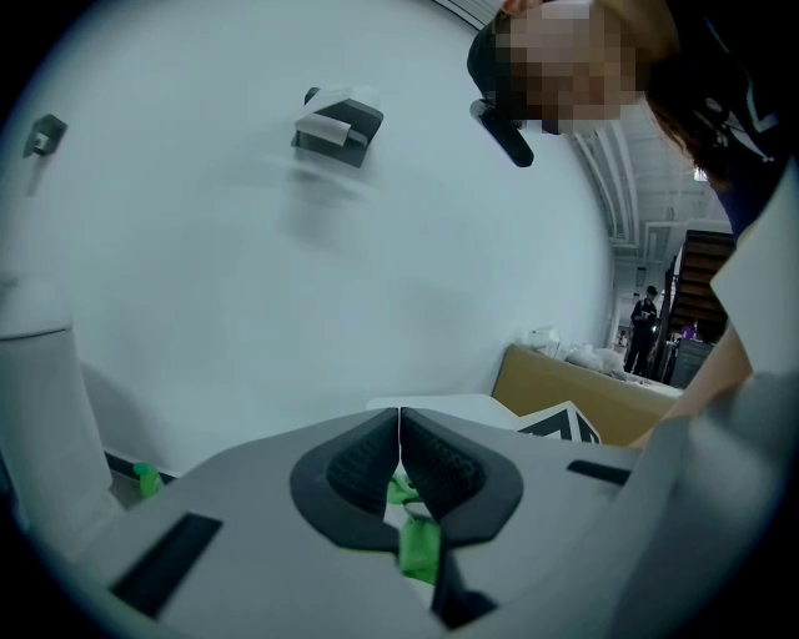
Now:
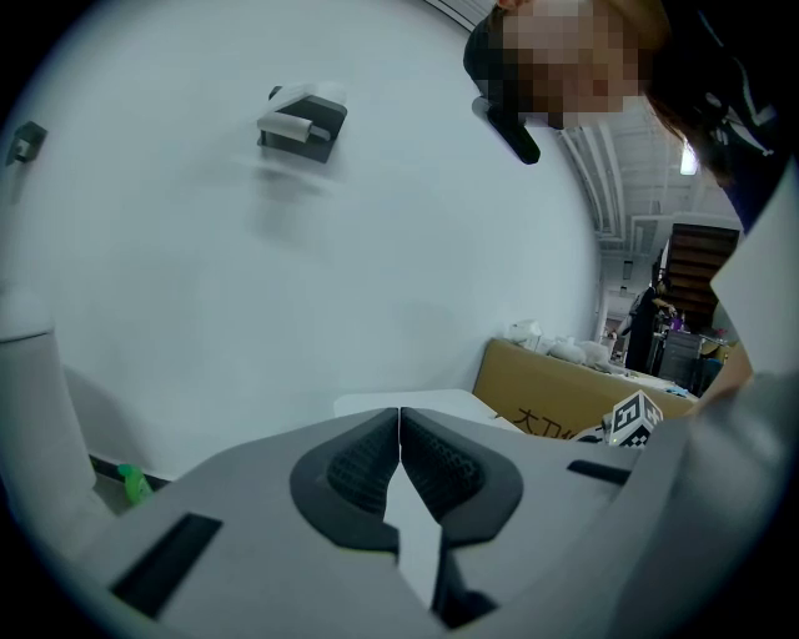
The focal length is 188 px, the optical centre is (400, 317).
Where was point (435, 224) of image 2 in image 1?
[461, 230]
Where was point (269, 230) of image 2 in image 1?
[302, 231]
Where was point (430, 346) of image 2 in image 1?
[452, 350]
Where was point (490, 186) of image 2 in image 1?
[511, 194]
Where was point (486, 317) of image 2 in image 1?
[505, 323]
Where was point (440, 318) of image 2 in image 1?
[463, 324]
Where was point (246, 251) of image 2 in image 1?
[279, 252]
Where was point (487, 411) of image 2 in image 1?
[508, 414]
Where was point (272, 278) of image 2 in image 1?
[305, 280]
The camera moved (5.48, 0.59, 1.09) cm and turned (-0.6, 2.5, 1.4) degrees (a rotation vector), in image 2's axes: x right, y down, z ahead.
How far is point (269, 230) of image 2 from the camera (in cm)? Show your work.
Same point in image 1: (302, 231)
Lens distortion: too large to triangulate
Estimated depth ≈ 35.1 cm
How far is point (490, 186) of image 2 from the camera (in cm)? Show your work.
Same point in image 1: (511, 194)
Lens distortion: too large to triangulate
Estimated depth ≈ 64.1 cm
